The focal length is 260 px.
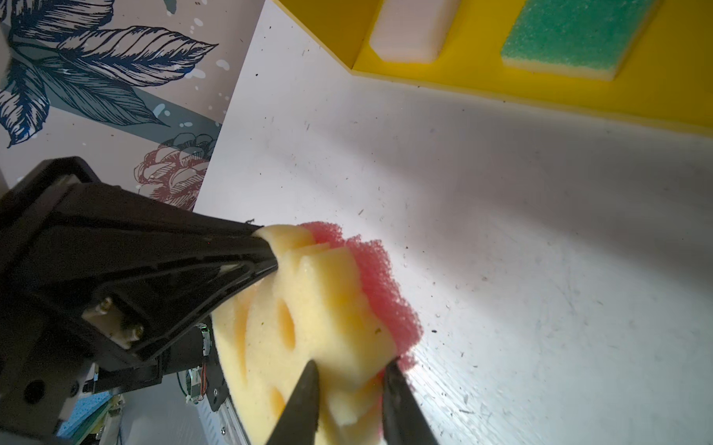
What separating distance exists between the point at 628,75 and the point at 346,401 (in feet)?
0.767

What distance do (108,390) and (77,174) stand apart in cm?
34.7

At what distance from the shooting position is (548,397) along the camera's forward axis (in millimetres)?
177

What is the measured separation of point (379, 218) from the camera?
279 mm

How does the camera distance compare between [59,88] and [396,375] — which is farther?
[59,88]

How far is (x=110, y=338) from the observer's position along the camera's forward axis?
10.2cm

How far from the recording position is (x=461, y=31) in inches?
9.33

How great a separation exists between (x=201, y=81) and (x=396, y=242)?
561 millimetres

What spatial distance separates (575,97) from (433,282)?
0.526 ft

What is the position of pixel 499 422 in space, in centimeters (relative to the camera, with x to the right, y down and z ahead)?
(10.2, 13.4, 19.1)

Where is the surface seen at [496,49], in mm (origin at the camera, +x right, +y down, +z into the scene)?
(113, -132, 217)

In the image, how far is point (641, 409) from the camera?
6.00 inches

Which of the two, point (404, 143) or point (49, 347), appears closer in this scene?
point (49, 347)

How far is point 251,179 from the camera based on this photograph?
45.1cm

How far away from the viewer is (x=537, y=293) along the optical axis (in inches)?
7.43

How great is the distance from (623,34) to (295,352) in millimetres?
236

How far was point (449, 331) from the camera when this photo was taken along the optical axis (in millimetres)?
221

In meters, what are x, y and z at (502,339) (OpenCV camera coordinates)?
(0.107, 0.081, 0.198)

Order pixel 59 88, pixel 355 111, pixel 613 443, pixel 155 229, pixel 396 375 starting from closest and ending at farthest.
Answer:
pixel 396 375, pixel 155 229, pixel 613 443, pixel 355 111, pixel 59 88

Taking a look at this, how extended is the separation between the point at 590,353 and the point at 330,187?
0.880 feet

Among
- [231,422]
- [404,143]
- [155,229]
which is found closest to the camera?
[155,229]

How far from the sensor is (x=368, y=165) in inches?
11.70

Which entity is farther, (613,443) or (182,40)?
(182,40)
